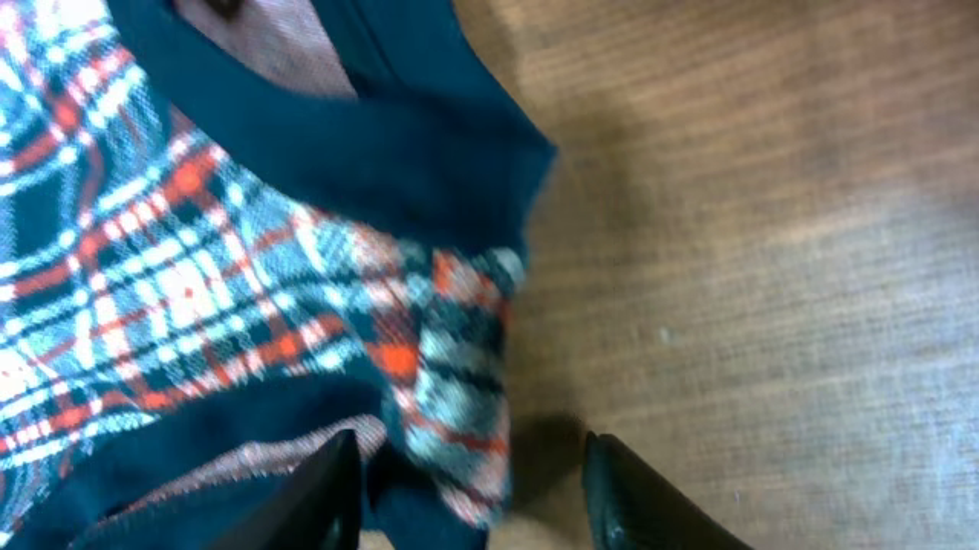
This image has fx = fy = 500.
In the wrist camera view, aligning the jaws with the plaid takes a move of six centimetres to the left and two centimetres up.
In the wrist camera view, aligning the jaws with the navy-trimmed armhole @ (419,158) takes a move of one centimetre to the left and five centimetres up.
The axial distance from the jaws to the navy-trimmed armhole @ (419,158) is one centimetre.
